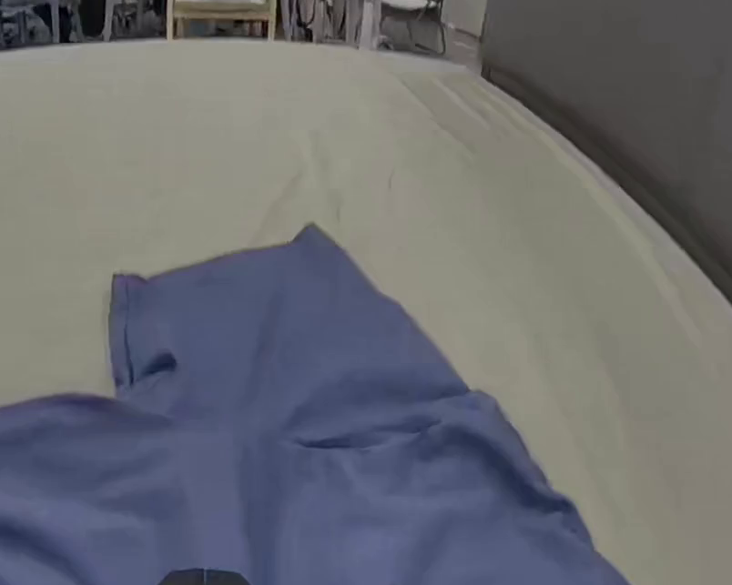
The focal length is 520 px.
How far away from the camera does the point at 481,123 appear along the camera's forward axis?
78.1 cm

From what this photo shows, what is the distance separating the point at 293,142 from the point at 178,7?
231.2 centimetres

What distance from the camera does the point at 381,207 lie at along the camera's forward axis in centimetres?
48.0

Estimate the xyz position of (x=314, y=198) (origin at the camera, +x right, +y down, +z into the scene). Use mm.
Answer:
(-44, -86, 472)

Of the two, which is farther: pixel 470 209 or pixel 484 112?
pixel 484 112

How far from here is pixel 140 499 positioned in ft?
0.68

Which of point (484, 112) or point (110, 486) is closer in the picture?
point (110, 486)

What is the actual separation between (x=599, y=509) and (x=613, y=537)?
0.02m

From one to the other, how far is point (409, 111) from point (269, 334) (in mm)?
545

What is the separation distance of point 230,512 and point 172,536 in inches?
1.14

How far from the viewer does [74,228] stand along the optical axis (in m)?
0.37

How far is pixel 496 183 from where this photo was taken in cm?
59.0

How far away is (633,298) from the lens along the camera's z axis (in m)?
0.46

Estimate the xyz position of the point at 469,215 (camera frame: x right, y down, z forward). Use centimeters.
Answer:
(10.2, -7.5, 50.6)

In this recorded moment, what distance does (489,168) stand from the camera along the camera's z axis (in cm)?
62.4

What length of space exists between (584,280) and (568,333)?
0.305 ft

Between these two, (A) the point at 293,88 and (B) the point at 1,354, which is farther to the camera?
(A) the point at 293,88

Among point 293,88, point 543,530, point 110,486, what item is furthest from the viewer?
point 293,88

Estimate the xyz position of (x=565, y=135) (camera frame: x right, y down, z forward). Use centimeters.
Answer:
(35.5, -27.0, 85.6)

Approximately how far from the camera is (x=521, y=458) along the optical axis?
0.891ft

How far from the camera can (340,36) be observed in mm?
3675

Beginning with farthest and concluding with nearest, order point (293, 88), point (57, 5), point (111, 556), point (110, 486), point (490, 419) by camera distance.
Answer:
1. point (57, 5)
2. point (293, 88)
3. point (490, 419)
4. point (110, 486)
5. point (111, 556)

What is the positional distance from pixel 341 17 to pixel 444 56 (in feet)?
3.51
